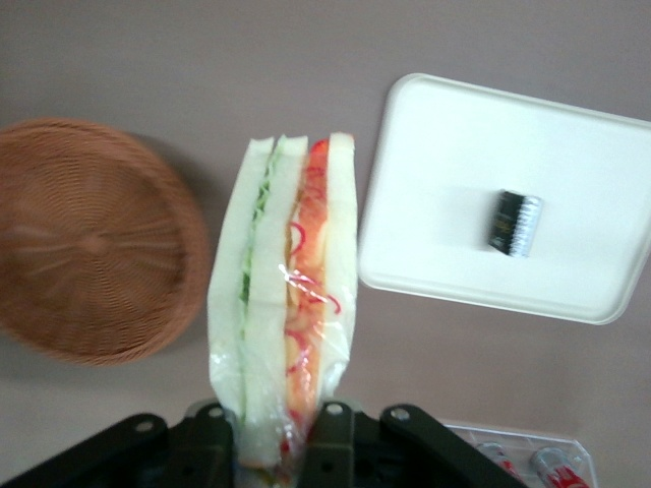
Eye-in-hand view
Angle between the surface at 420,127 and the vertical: 90°
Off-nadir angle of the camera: 15°
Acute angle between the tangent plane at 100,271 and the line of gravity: 90°
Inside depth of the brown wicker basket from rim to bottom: 4.5cm
